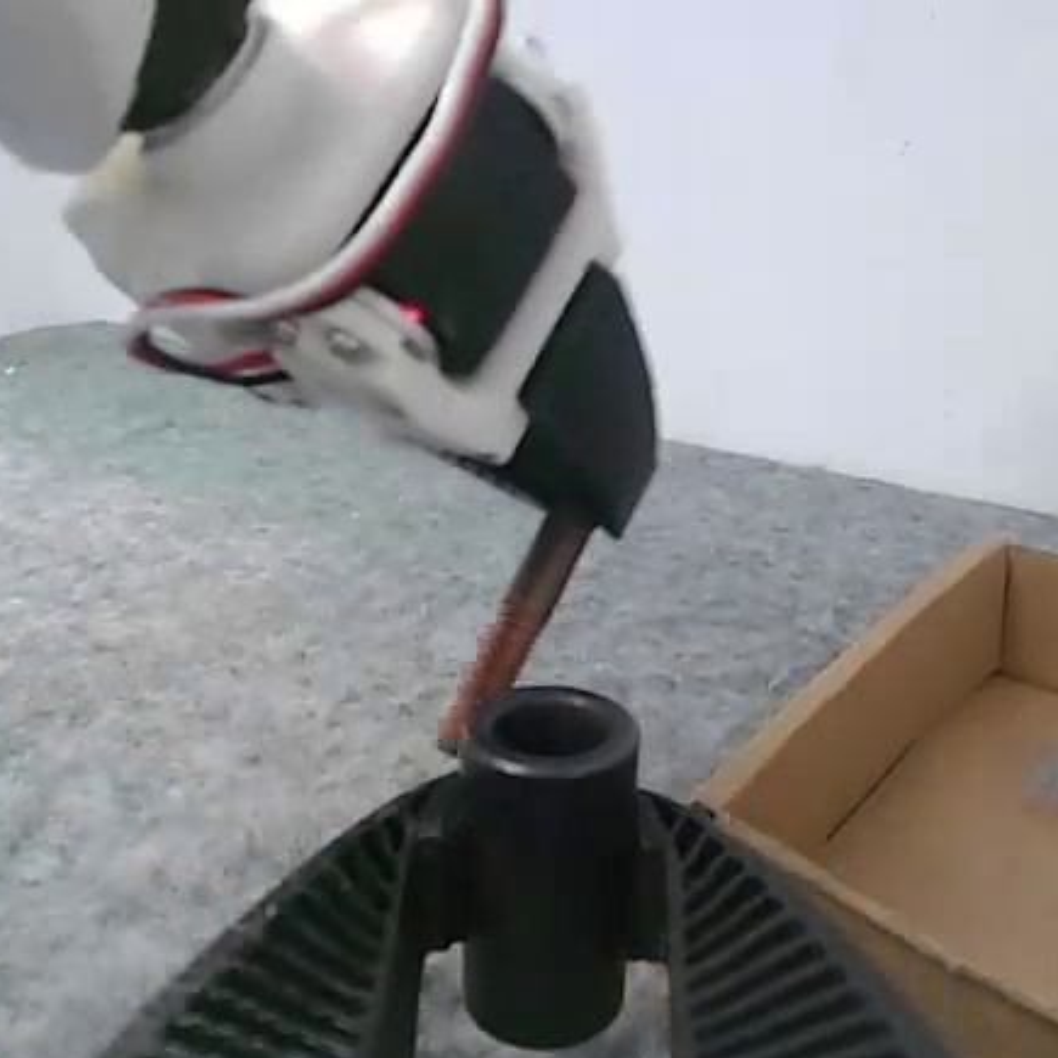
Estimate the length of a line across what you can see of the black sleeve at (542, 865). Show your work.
Actual span ≈ 3.7 cm
Opposite edges: (536, 686), (549, 1048)
Span in pixels = √((549 - 536)² + (1048 - 686)²) = 362 px
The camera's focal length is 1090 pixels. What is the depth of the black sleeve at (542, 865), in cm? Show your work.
Distance = focal length · actual span / span in pixels = 1090 · 3.7 / 362 = 11.1 cm
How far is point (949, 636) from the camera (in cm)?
27.3
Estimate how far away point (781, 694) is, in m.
0.300
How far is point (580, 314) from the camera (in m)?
0.160
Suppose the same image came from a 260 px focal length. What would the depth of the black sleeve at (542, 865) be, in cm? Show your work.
Distance = focal length · actual span / span in pixels = 260 · 3.7 / 362 = 2.7 cm
